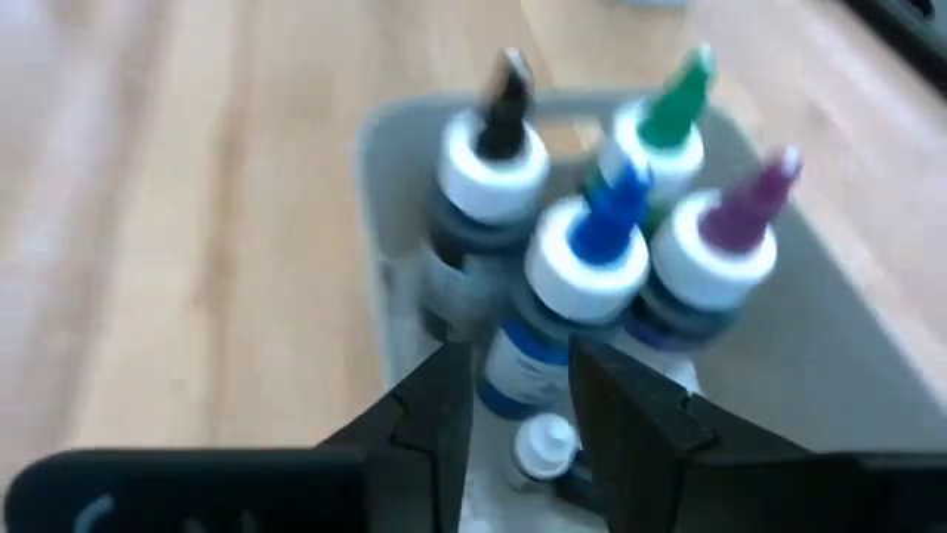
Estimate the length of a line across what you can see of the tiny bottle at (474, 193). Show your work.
Actual size ≈ 2.9 cm
Edge pixels: (437, 186), (538, 207)
Size in pixels = √((538 − 437)² + (207 − 186)²) = 103 px
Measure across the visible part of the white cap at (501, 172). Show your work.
Actual size ≈ 2.8 cm
Edge pixels: (442, 159), (544, 182)
Size in pixels = √((544 − 442)² + (182 − 159)²) = 105 px
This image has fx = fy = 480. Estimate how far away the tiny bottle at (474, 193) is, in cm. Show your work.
Depth = focal length × actual size / size in pixels = 480 × 2.9 / 103 = 13.5 cm
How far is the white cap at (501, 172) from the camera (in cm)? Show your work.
Depth = focal length × actual size / size in pixels = 480 × 2.8 / 105 = 12.8 cm
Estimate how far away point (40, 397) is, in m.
0.171
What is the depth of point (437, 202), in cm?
13.9
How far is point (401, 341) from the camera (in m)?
0.199
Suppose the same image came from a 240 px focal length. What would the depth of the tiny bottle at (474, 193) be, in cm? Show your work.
Depth = focal length × actual size / size in pixels = 240 × 2.9 / 103 = 6.8 cm
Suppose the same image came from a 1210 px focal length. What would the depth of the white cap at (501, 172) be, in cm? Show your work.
Depth = focal length × actual size / size in pixels = 1210 × 2.8 / 105 = 32.3 cm
